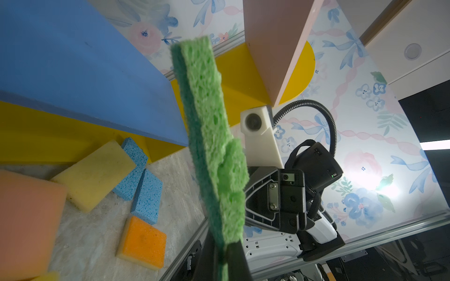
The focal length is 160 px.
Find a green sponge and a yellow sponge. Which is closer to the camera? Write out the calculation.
Green sponge: at (216, 150), depth ≈ 7.0 cm
Yellow sponge: at (94, 176), depth ≈ 27.3 cm
Compare the depths: 7.0 < 27.3
Closer to the camera: green sponge
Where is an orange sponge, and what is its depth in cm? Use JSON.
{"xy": [141, 249], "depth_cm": 32.0}
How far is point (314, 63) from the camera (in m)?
0.403
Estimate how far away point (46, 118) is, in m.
0.252
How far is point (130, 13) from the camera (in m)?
0.534
